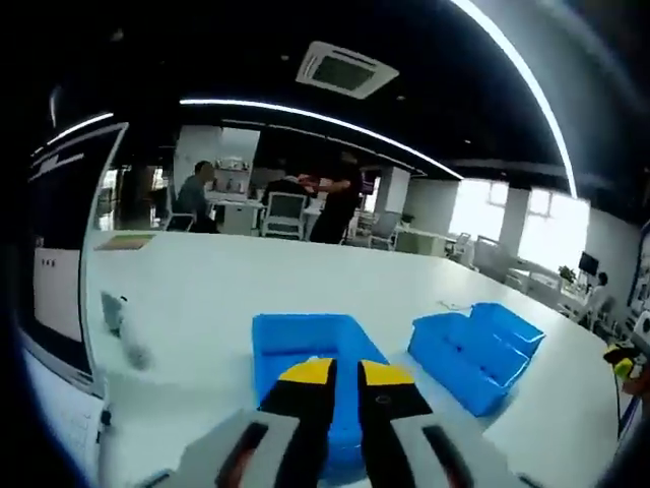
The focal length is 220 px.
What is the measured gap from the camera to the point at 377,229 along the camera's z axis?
8.619ft

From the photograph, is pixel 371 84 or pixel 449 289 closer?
pixel 449 289

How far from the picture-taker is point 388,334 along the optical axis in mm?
334

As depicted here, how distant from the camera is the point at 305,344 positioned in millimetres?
249

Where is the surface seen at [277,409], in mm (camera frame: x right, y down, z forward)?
(-24, 56, 66)

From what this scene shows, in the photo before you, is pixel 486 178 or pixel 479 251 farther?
pixel 486 178

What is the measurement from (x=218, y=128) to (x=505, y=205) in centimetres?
647.4

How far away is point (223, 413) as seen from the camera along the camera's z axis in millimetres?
138

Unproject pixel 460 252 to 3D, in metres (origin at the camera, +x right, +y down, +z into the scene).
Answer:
(2.623, -0.240, 4.149)

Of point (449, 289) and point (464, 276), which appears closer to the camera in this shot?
point (449, 289)

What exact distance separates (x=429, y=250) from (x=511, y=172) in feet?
8.710

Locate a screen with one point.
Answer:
(61, 279)

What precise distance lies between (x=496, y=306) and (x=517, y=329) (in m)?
0.085

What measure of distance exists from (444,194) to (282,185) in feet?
14.356

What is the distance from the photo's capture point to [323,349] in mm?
259

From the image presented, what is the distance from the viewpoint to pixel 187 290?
322 millimetres

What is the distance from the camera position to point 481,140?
8.506ft

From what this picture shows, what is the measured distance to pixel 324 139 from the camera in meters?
4.564

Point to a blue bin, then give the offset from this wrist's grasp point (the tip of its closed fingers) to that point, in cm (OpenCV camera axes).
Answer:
[293,339], offset (-5.4, 4.0, 11.6)
